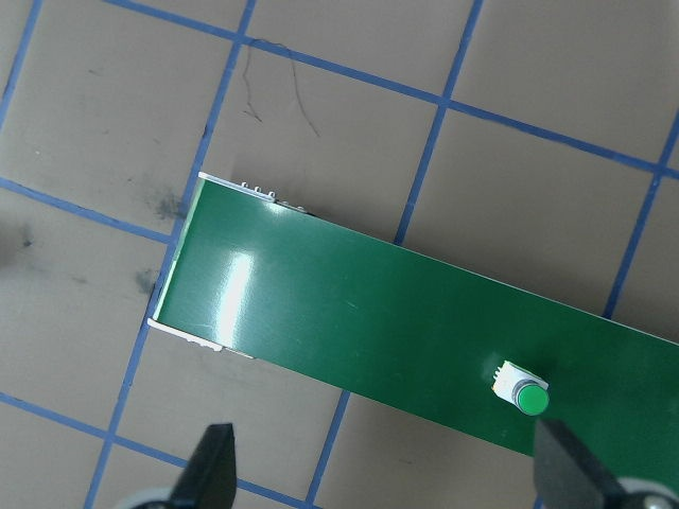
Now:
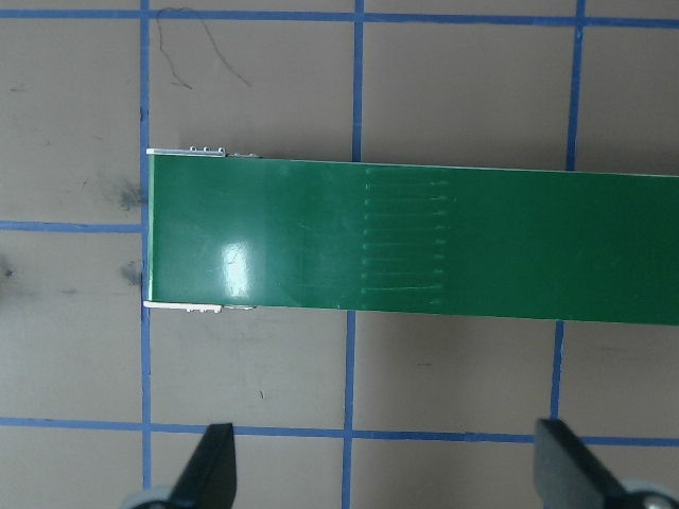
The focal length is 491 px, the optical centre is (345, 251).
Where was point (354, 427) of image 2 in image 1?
[315, 503]
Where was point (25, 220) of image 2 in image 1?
[61, 197]
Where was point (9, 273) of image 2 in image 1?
[27, 243]
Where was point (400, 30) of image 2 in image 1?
[480, 126]
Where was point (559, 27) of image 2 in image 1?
[638, 169]
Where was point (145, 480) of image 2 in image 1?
[92, 490]
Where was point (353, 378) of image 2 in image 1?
[330, 453]
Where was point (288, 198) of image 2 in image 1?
[321, 262]
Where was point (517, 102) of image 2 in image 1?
[574, 230]
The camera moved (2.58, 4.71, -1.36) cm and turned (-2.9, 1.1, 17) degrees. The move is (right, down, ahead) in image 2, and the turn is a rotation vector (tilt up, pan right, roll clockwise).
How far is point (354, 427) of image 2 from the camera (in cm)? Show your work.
Same point in image 1: (315, 503)
Lens distortion: small
With the camera's turn undone = (315, 503) rotated by (2.9, -1.1, -17) degrees = (376, 472)
Disparity in y = 472 − 427 = 45 px
Pixels from centre = 472 − 251 = 221 px
Depth = (focal length × move down − pixels from centre × move ahead) ÷ disparity = (491 × 4.71 − 221 × (-1.36)) ÷ 45 = (2312.61 − (-300.56)) ÷ 45 = 2613.17 ÷ 45 = 58.1 cm
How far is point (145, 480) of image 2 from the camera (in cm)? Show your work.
Same point in image 1: (92, 490)
Lens distortion: small
With the camera's turn undone = (92, 490) rotated by (2.9, -1.1, -17) degrees = (163, 525)
Disparity in y = 525 − 480 = 45 px
Pixels from centre = 525 − 251 = 274 px
Depth = (focal length × move down − pixels from centre × move ahead) ÷ disparity = (491 × 4.71 − 274 × (-1.36)) ÷ 45 = (2312.61 − (-372.64)) ÷ 45 = 2685.25 ÷ 45 = 59.7 cm
